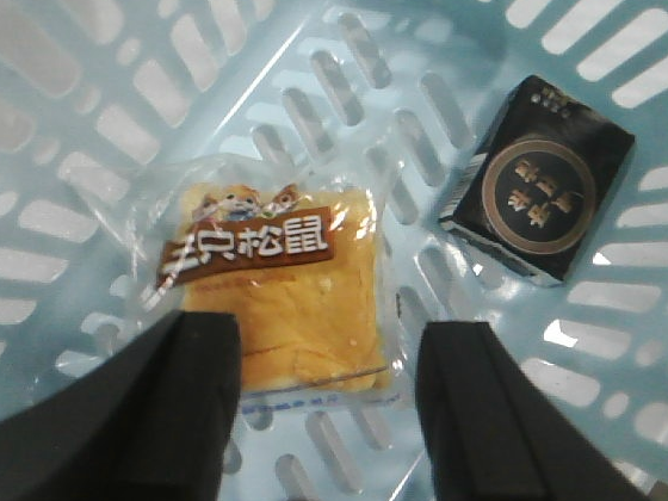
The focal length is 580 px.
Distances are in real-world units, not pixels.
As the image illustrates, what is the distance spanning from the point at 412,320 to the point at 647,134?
0.417 feet

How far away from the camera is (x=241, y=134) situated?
264mm

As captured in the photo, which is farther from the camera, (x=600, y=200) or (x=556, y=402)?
(x=556, y=402)

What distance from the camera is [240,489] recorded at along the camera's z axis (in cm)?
25.2

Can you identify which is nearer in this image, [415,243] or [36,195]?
[36,195]

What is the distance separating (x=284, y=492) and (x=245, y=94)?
17.3 cm

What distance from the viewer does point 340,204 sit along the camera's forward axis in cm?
20.6

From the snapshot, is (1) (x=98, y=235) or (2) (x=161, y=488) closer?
(2) (x=161, y=488)

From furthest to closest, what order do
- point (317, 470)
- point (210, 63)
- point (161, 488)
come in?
point (317, 470), point (210, 63), point (161, 488)

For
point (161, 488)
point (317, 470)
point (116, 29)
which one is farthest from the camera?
point (317, 470)

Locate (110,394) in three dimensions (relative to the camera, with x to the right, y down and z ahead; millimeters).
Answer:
(-31, 20, 84)

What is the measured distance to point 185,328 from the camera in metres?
0.11

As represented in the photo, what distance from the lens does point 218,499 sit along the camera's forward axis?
0.25 m

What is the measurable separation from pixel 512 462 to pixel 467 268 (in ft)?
0.63

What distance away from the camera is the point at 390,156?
0.27m

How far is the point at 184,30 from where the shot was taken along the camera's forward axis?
0.639ft

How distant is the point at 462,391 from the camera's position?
0.09 m

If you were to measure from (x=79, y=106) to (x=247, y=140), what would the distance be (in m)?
0.10

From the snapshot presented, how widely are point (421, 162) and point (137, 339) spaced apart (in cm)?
19.1

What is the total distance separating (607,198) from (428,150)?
80 mm

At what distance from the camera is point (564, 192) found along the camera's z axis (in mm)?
243

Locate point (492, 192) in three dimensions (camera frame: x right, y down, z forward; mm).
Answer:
(66, -24, 243)

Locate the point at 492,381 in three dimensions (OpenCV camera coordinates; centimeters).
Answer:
(2.5, 2.1, 9.4)
